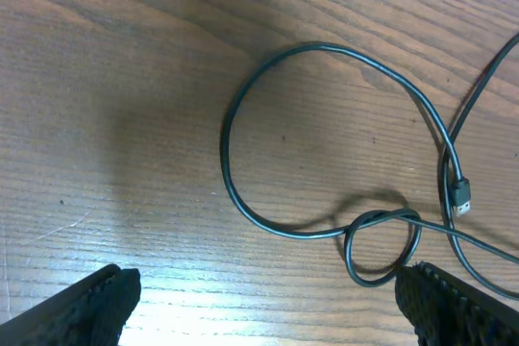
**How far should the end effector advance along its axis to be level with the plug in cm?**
12.9cm

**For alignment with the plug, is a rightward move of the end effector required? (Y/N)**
Y

